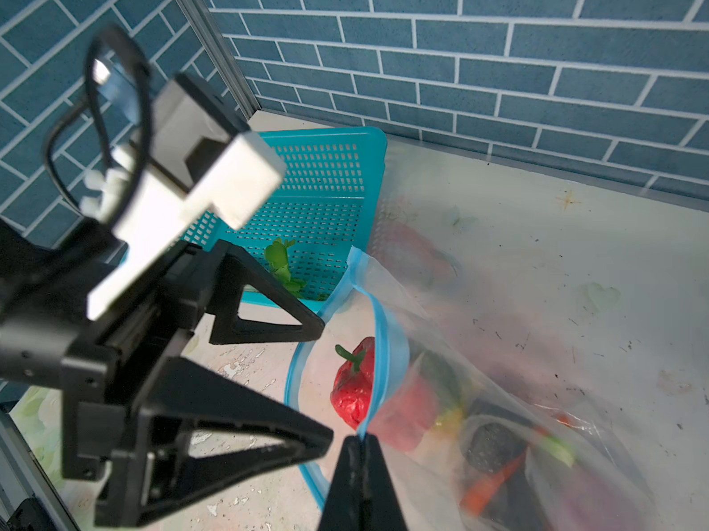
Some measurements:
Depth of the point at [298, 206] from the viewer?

541 mm, roughly.

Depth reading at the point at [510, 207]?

Maybe 442 mm.

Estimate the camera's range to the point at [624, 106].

Roughly 366 mm.

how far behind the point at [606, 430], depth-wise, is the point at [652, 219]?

Looks like 87 mm.

